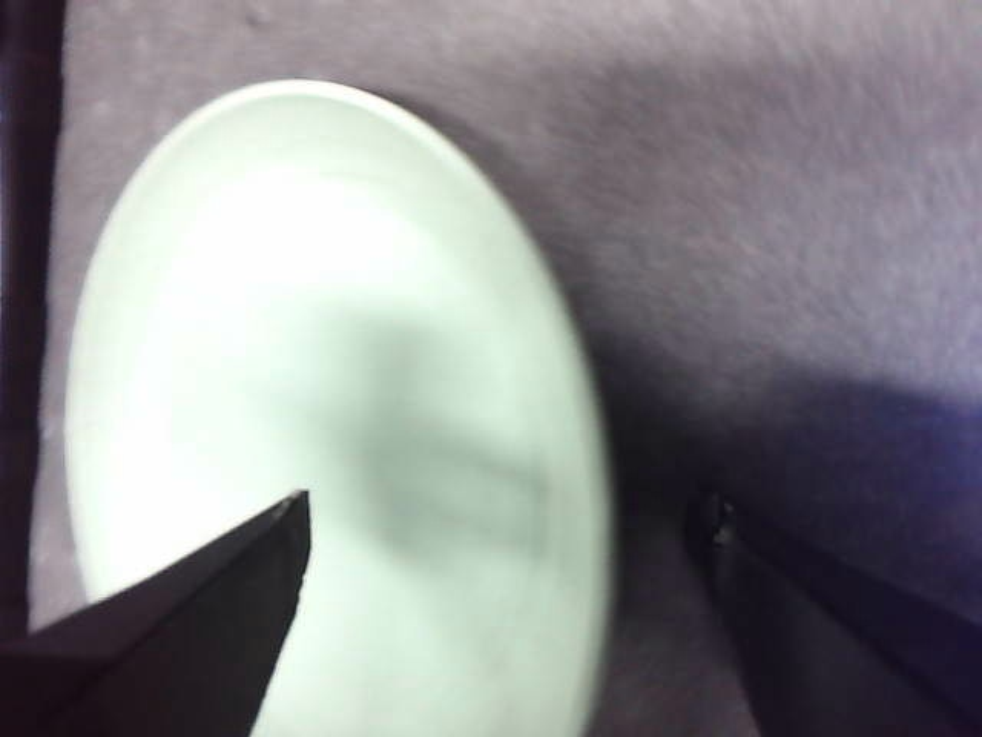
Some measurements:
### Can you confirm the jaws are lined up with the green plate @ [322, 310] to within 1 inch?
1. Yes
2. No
2. No

